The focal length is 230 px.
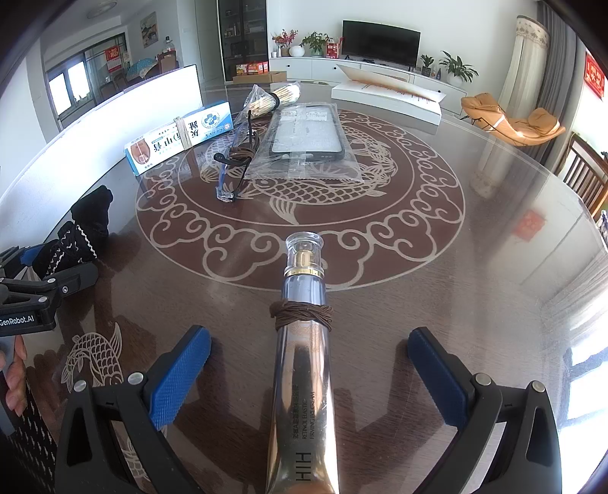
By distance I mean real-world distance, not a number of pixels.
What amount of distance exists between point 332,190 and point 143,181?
0.21 m

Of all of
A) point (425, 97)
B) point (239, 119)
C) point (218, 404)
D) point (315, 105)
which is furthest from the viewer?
point (425, 97)

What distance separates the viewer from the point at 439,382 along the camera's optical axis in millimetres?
72

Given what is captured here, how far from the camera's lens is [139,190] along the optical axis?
0.20 meters

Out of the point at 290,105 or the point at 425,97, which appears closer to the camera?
the point at 290,105

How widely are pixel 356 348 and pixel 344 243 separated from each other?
0.07 meters

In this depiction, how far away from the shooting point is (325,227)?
0.524ft

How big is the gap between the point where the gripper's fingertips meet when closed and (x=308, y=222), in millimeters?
71

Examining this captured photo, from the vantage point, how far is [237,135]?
252mm

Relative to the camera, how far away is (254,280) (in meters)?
0.14

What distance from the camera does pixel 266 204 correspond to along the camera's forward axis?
0.17m

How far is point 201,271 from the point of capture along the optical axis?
13.8 centimetres

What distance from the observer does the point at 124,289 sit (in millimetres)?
128

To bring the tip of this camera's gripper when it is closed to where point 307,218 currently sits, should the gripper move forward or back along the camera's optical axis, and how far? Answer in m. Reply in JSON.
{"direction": "forward", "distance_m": 0.035}

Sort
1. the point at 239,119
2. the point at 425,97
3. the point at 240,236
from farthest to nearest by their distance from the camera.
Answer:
the point at 425,97 → the point at 239,119 → the point at 240,236

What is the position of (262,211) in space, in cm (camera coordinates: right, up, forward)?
(-3.4, 3.7, 16.9)

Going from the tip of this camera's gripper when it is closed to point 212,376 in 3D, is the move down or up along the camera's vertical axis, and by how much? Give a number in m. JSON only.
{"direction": "down", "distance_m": 0.021}

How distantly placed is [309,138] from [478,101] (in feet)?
7.39

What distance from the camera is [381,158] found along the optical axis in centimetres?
22.0

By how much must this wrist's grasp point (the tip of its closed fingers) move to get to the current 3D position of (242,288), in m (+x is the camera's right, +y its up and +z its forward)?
(-0.039, 0.021, 0.002)

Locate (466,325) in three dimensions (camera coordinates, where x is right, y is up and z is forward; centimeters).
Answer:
(9.7, -3.9, 11.5)

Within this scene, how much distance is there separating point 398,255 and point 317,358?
8.9 cm

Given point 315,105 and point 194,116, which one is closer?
point 194,116

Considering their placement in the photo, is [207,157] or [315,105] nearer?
[207,157]

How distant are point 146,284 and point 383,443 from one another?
16.9 cm

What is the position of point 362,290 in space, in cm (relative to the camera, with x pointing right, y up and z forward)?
(3.1, -1.7, 13.1)

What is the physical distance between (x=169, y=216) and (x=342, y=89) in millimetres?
374
